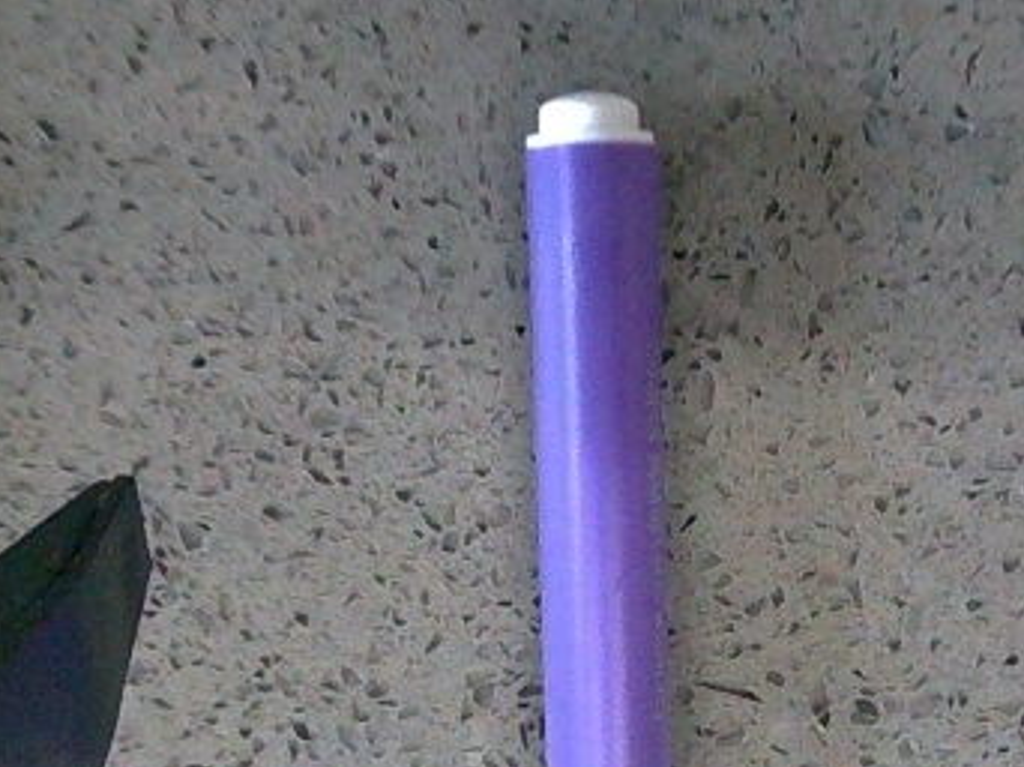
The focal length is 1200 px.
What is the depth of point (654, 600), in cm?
14.3
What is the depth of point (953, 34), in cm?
14.5
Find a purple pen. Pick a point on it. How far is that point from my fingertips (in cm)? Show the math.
Where the fingertips would meet: pixel (606, 530), depth ≈ 10.2 cm
Purple pen: pixel (594, 154), depth ≈ 13.6 cm
Ahead = object depth − fingertip depth = 13.6 − 10.2 = 3.4 cm
Right of the fingertips ≈ 0.2 cm
Down from the fingertips ≈ -3.5 cm
Distance = √(ahead² + right² + down²) = √(3.4² + 0.2² + (-3.5)²) = 4.9 cm
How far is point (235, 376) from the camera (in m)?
0.150
